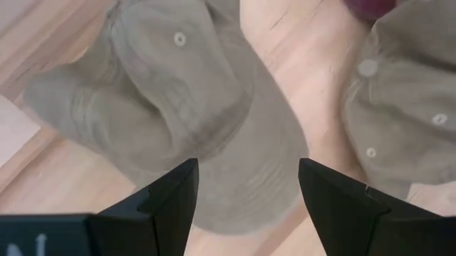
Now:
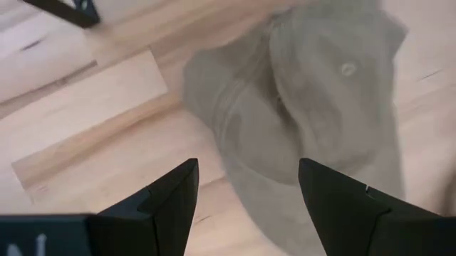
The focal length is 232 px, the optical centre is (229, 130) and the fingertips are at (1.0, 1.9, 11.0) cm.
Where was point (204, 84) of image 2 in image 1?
[52, 104]
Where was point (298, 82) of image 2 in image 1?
[143, 68]
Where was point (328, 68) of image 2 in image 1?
[163, 45]
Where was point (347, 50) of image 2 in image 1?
[170, 21]
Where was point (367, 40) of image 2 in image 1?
[183, 6]
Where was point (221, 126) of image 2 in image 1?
[89, 139]
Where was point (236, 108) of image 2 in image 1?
[90, 116]
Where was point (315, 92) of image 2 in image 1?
[160, 72]
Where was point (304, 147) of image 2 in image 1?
[168, 127]
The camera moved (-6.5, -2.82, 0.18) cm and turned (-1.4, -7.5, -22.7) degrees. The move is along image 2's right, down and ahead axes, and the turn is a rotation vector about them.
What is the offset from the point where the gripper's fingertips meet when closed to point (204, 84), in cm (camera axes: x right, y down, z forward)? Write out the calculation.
In image 1: (52, 104)
Lens distortion: small
Without the rotation = (52, 104) rotated by (1.4, 7.5, 22.7) degrees = (117, 45)
Parallax in x = 117 − 204 = -87 px
Pixels from centre = 117 − 229 = -112 px
Depth = (focal length × move right − pixels from centre × move ahead) ÷ parallax = (232 × (-6.5) − (-112) × 0.18) ÷ (-87) = (-1508 − (-20.16)) ÷ (-87) = -1487.84 ÷ (-87) = 17.1 cm
Right of the camera = (x − centre x) × depth ÷ focal length = (204 − 229) × 17.1 ÷ 232 = -1.8 cm
Down from the camera = (y − centre y) × depth ÷ focal length = (84 − 130) × 17.1 ÷ 232 = -3.4 cm
Offset = (right, down, depth) − fingertips = (-1.8, -3.4, 17.1) − (1.0, 1.9, 11.0) = (-2.8, -5.3, 6.1) cm
Between the fingers? no
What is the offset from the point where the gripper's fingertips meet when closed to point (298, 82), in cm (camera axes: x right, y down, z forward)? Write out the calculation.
In image 1: (143, 68)
Lens distortion: small
Without the rotation = (143, 68) rotated by (1.4, 7.5, 22.7) degrees = (205, 42)
Parallax in x = 205 − 298 = -93 px
Pixels from centre = 205 − 229 = -24 px
Depth = (focal length × move right − pixels from centre × move ahead) ÷ parallax = (232 × (-6.5) − (-24) × 0.18) ÷ (-93) = (-1508 − (-4.32)) ÷ (-93) = -1503.68 ÷ (-93) = 16.2 cm
Right of the camera = (x − centre x) × depth ÷ focal length = (298 − 229) × 16.2 ÷ 232 = 4.8 cm
Down from the camera = (y − centre y) × depth ÷ focal length = (82 − 130) × 16.2 ÷ 232 = -3.4 cm
Offset = (right, down, depth) − fingertips = (4.8, -3.4, 16.2) − (1.0, 1.9, 11.0) = (3.8, -5.3, 5.2) cm
Between the fingers? no
